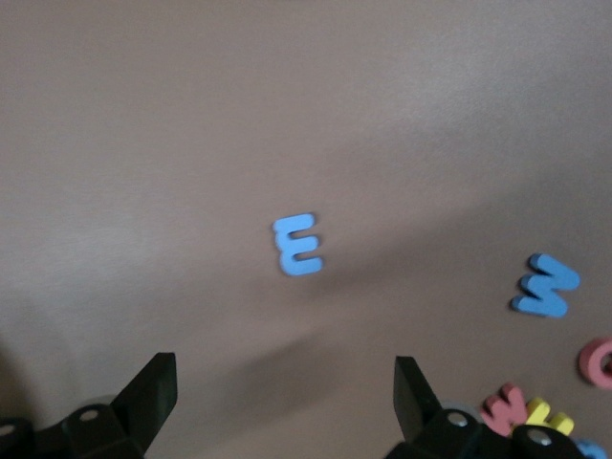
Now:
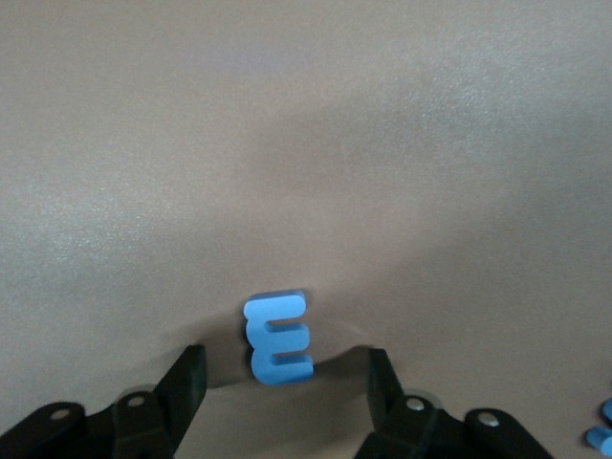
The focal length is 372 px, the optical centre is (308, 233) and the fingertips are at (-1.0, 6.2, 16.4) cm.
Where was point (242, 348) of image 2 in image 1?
[273, 253]
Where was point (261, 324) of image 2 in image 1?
[285, 235]
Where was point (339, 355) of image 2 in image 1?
[338, 254]
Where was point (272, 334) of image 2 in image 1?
[292, 241]
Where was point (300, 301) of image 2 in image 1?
[311, 218]
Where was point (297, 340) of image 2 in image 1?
[309, 244]
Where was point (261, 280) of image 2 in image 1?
[284, 208]
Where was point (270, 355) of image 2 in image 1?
[291, 255]
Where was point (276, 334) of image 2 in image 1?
[295, 240]
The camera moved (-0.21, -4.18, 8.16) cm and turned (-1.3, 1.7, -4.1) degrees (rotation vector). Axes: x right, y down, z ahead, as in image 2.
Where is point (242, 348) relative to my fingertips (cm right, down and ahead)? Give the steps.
Match in image 1: (273, 253)
Lens distortion: small
With the camera's turn undone = (273, 253) rotated by (1.3, -1.7, 4.1) degrees = (261, 242)
Parallax in y = 242 - 348 = -106 px
Pixels from centre = 242 - 233 = 9 px
Depth = (focal length · move down - pixels from centre · move ahead) / parallax = (372 · (-4.18) - 9 · 8.16) / (-106) = (-1554.96 - 73.44) / (-106) = -1628.4 / (-106) = 15.4 cm
Right of the camera = (x - centre x) · depth / focal length = (242 - 308) · 15.4 / 372 = -2.7 cm
Down from the camera = (y - centre y) · depth / focal length = (348 - 233) · 15.4 / 372 = 4.8 cm
Offset = (right, down, depth) - fingertips = (-2.7, 4.8, 15.4) - (-1.0, 6.2, 16.4) = (-1.7, -1.4, -1.0) cm
Between the fingers? maybe
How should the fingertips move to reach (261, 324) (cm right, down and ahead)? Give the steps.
Match in image 1: (285, 235)
Lens distortion: small
With the camera's turn undone = (285, 235) rotated by (1.3, -1.7, 4.1) degrees = (274, 225)
Parallax in y = 225 - 324 = -99 px
Pixels from centre = 225 - 233 = -8 px
Depth = (focal length · move down - pixels from centre · move ahead) / parallax = (372 · (-4.18) - (-8) · 8.16) / (-99) = (-1554.96 - (-65.28)) / (-99) = -1489.68 / (-99) = 15.0 cm
Right of the camera = (x - centre x) · depth / focal length = (261 - 308) · 15.0 / 372 = -1.9 cm
Down from the camera = (y - centre y) · depth / focal length = (324 - 233) · 15.0 / 372 = 3.7 cm
Offset = (right, down, depth) - fingertips = (-1.9, 3.7, 15.0) - (-1.0, 6.2, 16.4) = (-0.9, -2.5, -1.4) cm
Between the fingers? no
